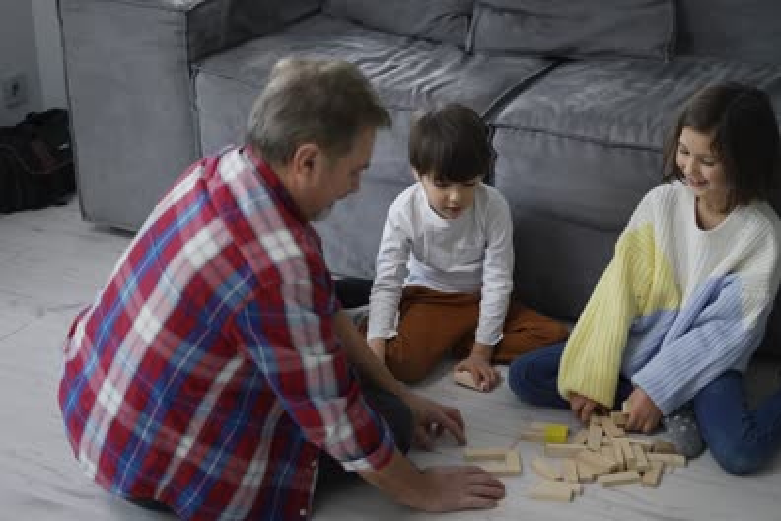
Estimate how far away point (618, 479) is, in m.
2.117
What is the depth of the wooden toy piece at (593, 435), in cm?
222.9
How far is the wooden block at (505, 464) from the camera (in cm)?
216.2
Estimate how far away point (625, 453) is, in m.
2.173
